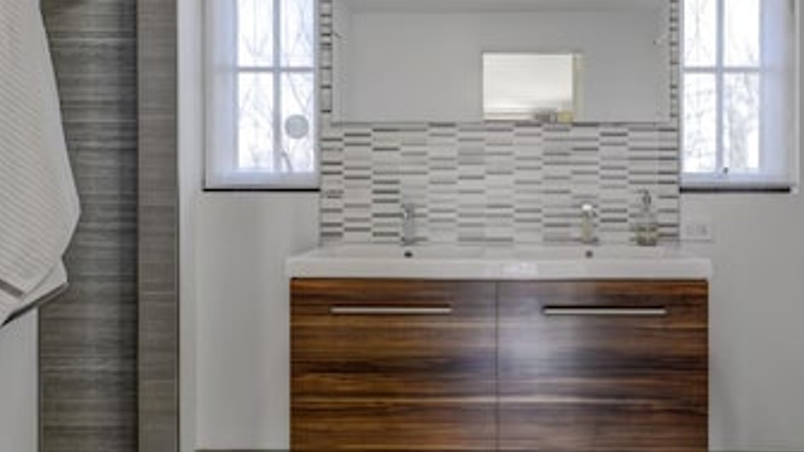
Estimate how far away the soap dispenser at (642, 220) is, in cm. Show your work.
Edges: (642, 189), (645, 246)
Real span ≈ 21.6 cm
Span in the image = √((645 - 642)² + (246 - 189)²) = 57 px
Focal length ≈ 770 px
Distance = focal length · real span / span in the image = 770 · 21.6 / 57 = 291.8 cm
